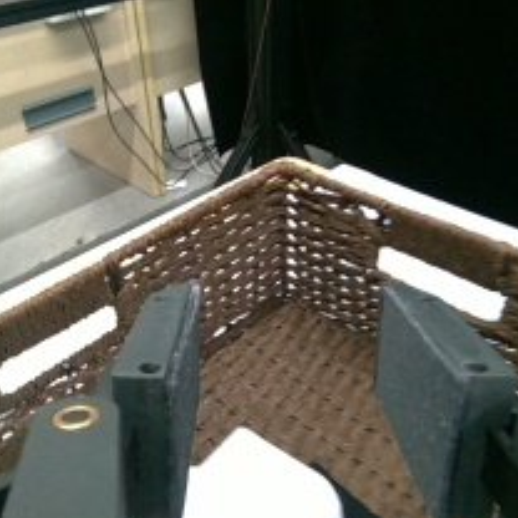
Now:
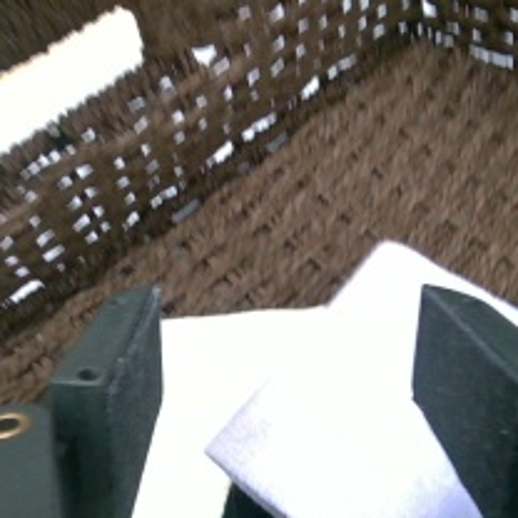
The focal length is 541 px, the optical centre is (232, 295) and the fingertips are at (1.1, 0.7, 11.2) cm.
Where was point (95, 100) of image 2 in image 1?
[89, 348]
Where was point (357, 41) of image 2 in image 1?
[247, 304]
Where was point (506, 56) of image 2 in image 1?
[334, 315]
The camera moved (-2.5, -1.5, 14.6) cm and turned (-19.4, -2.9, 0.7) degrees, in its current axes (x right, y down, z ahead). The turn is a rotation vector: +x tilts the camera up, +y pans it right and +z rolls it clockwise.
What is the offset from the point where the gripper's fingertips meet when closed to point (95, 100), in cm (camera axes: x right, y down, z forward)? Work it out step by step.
Match in image 1: (89, 348)
Lens distortion: small
Without the rotation = (89, 348) rotated by (19.4, 2.9, -0.7) degrees = (115, 164)
Disparity in y = 164 - 100 = 64 px
Pixels from centre = 164 - 295 = -131 px
Depth = (focal length * move down - pixels from centre * move ahead) / disparity = (541 * (-1.5) - (-131) * 14.6) / 64 = (-811.5 - (-1912.6)) / 64 = 1101.1 / 64 = 17.2 cm
Right of the camera = (x - centre x) * depth / focal length = (95 - 232) * 17.2 / 541 = -4.4 cm
Down from the camera = (y - centre y) * depth / focal length = (100 - 295) * 17.2 / 541 = -6.2 cm
From the fingertips = (right, down, depth) - fingertips = (-4.4, -6.2, 17.2) - (1.1, 0.7, 11.2) = (-5.5, -6.9, 6.0) cm
Between the fingers? no
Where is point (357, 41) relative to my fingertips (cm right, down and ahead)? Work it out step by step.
Match in image 1: (247, 304)
Lens distortion: small
Without the rotation = (247, 304) rotated by (19.4, 2.9, -0.7) degrees = (275, 114)
Disparity in x = 275 - 357 = -82 px
Pixels from centre = 275 - 232 = 43 px
Depth = (focal length * move right - pixels from centre * move ahead) / disparity = (541 * (-2.5) - 43 * 14.6) / (-82) = (-1352.5 - 627.8) / (-82) = -1980.3 / (-82) = 24.1 cm
Right of the camera = (x - centre x) * depth / focal length = (357 - 232) * 24.1 / 541 = 5.6 cm
Down from the camera = (y - centre y) * depth / focal length = (41 - 295) * 24.1 / 541 = -11.3 cm
From the fingertips = (right, down, depth) - fingertips = (5.6, -11.3, 24.1) - (1.1, 0.7, 11.2) = (4.5, -12.0, 12.9) cm
Between the fingers? no
